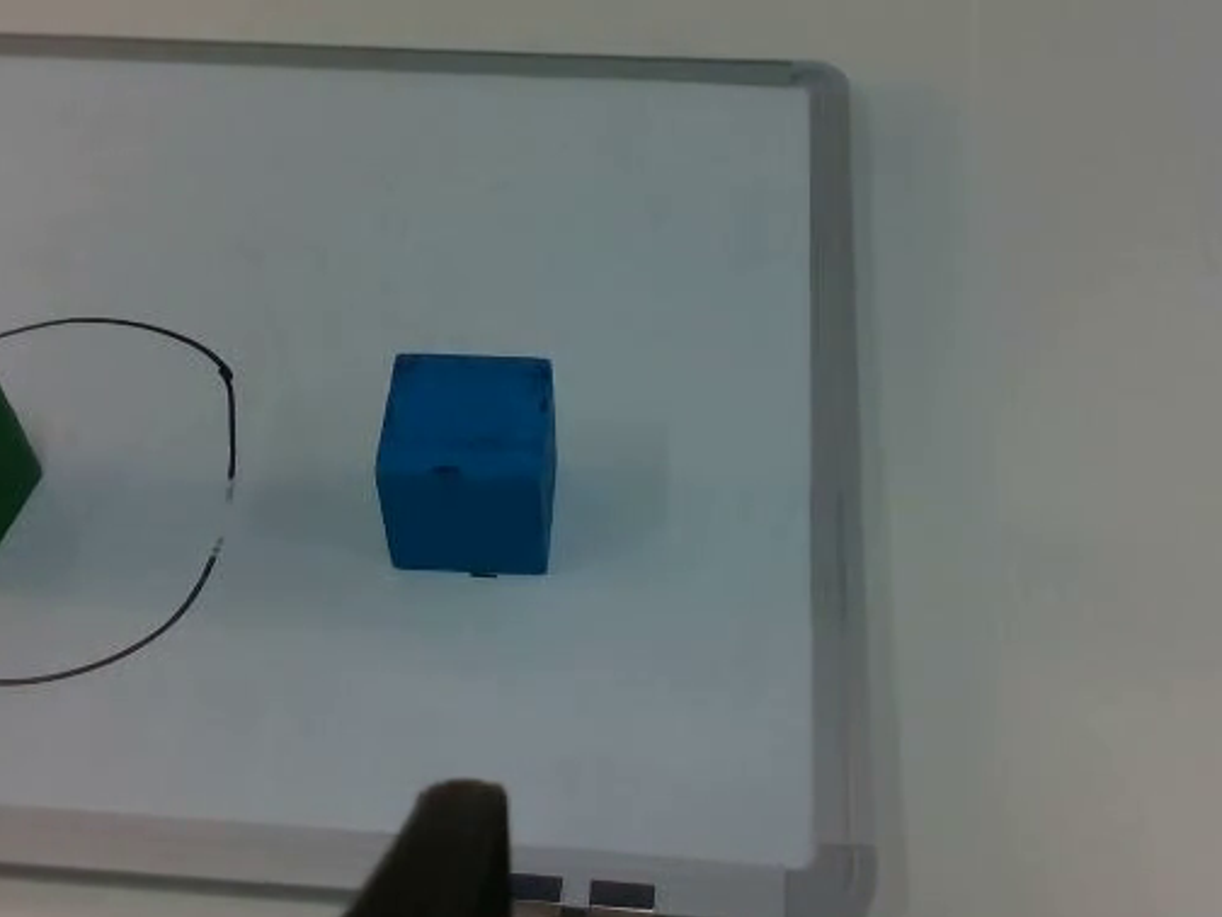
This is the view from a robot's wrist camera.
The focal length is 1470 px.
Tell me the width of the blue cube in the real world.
2.1in
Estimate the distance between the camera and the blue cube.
16.8in
